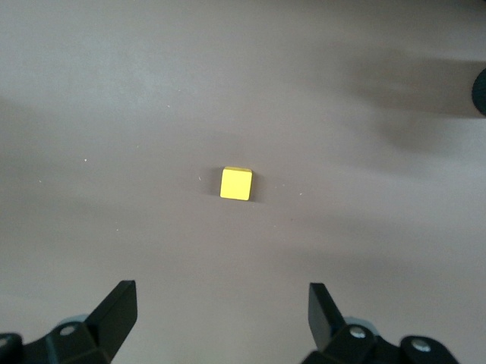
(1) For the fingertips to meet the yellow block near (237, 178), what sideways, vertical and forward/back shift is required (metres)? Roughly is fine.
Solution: right: 0.00 meters / up: 0.03 meters / forward: 0.35 meters
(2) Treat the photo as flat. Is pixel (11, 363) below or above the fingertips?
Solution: below
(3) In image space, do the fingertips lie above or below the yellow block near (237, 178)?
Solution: below
